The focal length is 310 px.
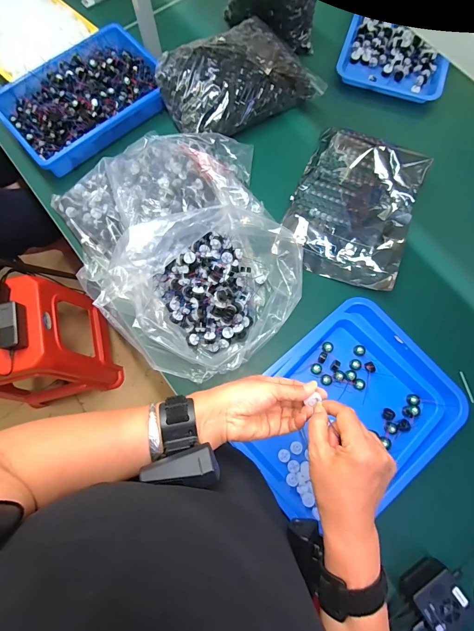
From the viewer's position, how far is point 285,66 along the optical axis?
71.6cm

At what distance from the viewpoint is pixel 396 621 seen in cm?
51.2

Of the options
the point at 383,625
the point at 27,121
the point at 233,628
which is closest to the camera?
the point at 233,628

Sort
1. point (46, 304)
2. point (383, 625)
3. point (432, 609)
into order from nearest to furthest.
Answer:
point (383, 625) < point (432, 609) < point (46, 304)

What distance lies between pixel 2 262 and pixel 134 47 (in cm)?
74.2

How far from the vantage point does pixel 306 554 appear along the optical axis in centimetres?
33.1

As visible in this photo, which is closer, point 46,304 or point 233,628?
point 233,628

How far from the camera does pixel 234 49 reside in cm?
69.0

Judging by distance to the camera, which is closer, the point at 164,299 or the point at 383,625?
the point at 383,625

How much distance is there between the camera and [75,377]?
1.156 meters

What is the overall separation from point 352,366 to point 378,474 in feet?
1.055

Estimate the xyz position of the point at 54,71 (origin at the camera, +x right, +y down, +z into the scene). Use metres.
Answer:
(-0.438, -0.589, 0.756)

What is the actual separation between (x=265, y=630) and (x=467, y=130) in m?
0.974

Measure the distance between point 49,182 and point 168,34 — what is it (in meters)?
0.544

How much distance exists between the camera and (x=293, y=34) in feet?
2.615

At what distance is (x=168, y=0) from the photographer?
88.7 centimetres

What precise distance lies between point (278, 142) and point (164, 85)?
0.296 metres

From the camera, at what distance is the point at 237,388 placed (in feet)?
1.127

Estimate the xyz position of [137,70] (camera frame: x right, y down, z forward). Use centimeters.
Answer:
(-23.6, -58.4, 74.8)

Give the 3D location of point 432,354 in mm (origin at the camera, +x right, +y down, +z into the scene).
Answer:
(407, 82, 654)

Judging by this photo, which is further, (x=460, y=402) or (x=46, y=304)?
(x=46, y=304)

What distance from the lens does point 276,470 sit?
559 mm

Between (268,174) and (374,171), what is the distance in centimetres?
27.6
